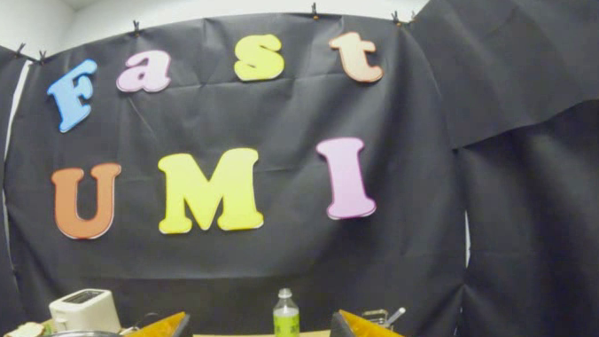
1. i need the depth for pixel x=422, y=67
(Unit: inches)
42.5 in
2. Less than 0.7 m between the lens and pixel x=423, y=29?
no
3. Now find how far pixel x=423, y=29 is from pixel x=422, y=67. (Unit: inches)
8.9 in
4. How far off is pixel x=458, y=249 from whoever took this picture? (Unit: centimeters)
91.2 cm
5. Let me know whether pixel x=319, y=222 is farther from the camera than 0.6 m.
yes
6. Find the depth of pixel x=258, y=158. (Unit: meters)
0.980 m
